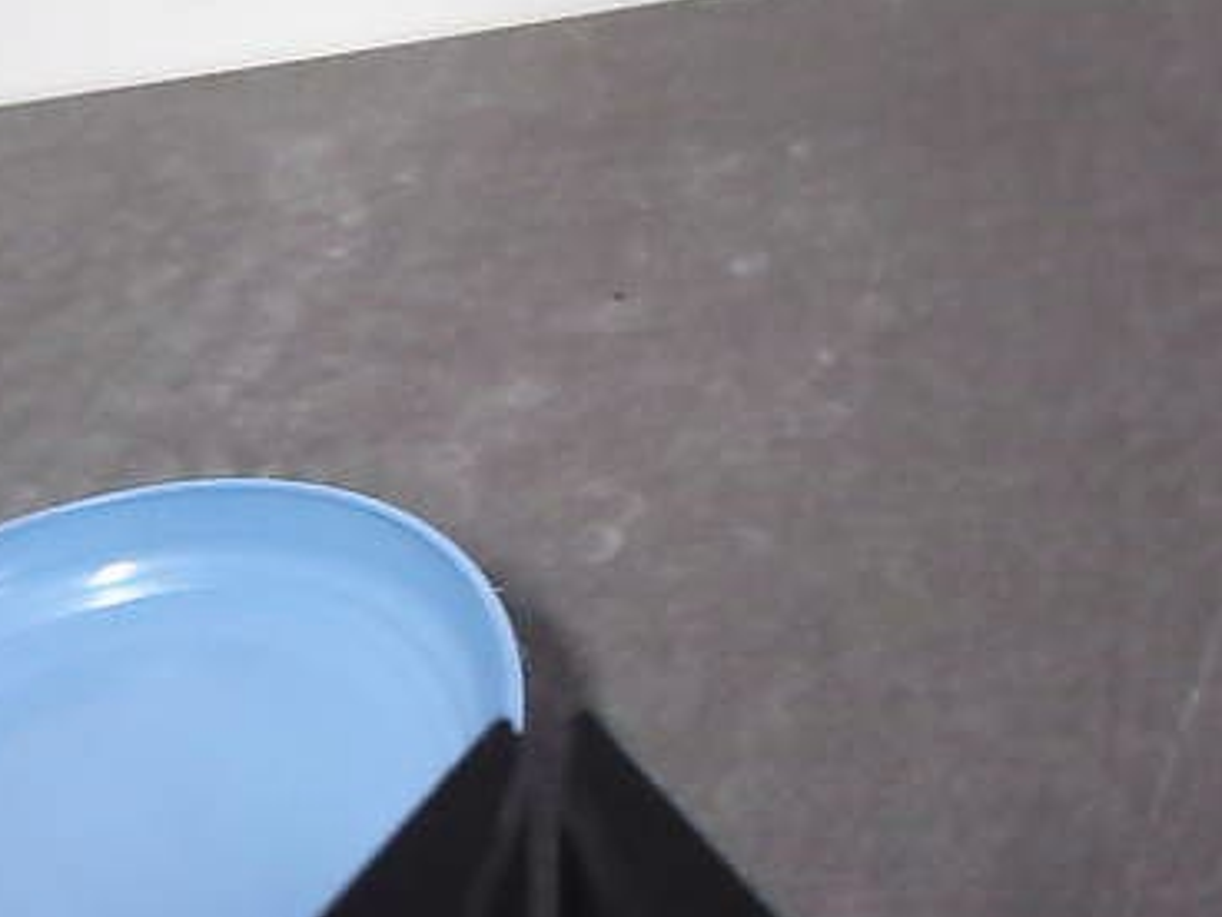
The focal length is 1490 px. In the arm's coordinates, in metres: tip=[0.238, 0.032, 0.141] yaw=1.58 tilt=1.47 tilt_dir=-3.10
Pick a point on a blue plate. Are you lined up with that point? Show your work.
Blue plate: at (11, 862)
Where the gripper would land, going straight down: below the image
Error right in the image ≈ -0.139 m
Error up in the image ≈ 0.132 m
Image right, in the arm's axes = (cos(yaw), sin(yaw)) = (cos(1.58), sin(1.58)) = (-0.009, 1.000)
Image up, in the arm's axes = (-sin(yaw), cos(yaw)) = (-1.000, -0.009)
Move = error right × image right + error up × image up = -0.139 × (-0.009, 1.000) + 0.132 × (-1.000, -0.009) = (-0.131, -0.140) m
New position = tip + move = (0.238, 0.032) + (-0.131, -0.140) = (0.107, -0.108) m
Distance to move = √((-0.131)² + (-0.140)²) = 0.192 m
Lined up (within 0.02 m)? 0.192 ≥ 0.02, so no
